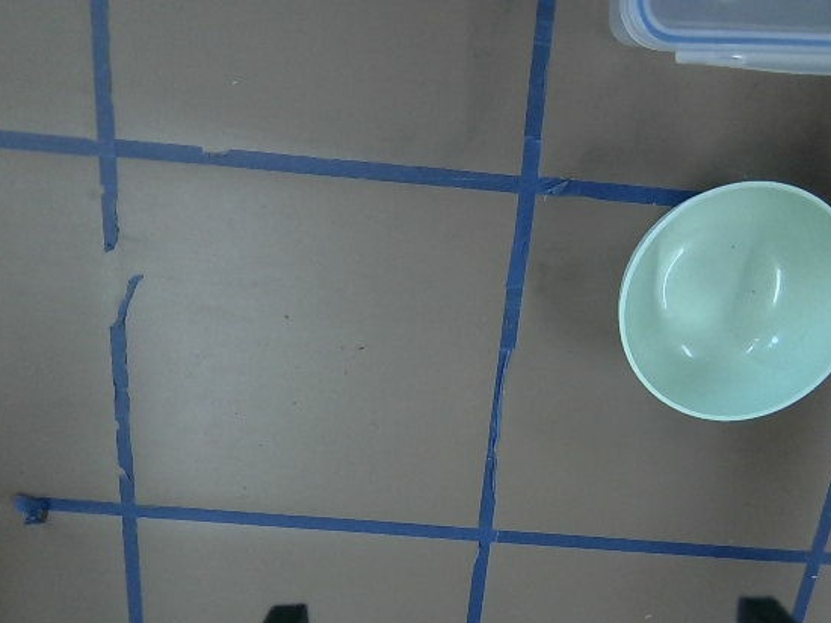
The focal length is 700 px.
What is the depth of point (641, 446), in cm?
47.5
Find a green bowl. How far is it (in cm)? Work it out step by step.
Location: (741, 303)
Endpoints: (706, 193), (777, 408)
Size in the image = √((777 - 706)² + (408 - 193)²) = 226 px
Real size ≈ 13.1 cm
Distance from the camera = focal length · real size / size in the image = 700 · 13.1 / 226 = 40.6 cm
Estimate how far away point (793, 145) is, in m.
0.413
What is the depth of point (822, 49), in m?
0.325
